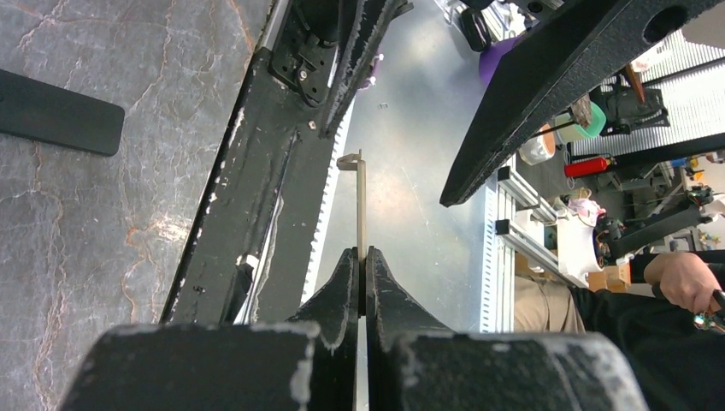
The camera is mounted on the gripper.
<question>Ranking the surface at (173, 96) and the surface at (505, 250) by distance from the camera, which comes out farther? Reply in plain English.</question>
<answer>Of the surface at (173, 96) and the surface at (505, 250), the one sitting further away is the surface at (505, 250).</answer>
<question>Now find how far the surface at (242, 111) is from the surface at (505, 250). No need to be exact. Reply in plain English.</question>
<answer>Between the surface at (505, 250) and the surface at (242, 111), the distance is 21 inches.</answer>
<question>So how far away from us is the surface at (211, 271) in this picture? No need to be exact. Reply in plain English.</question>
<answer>By my estimate, the surface at (211, 271) is 12 inches from the camera.</answer>
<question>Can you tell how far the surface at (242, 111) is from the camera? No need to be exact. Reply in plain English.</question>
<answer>The surface at (242, 111) has a depth from the camera of 14 inches.</answer>
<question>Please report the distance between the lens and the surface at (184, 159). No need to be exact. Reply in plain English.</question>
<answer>From where the picture was taken, the surface at (184, 159) is about 12 inches away.</answer>
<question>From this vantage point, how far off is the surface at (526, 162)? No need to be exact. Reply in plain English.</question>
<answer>The camera sees the surface at (526, 162) at a depth of 116 inches.</answer>
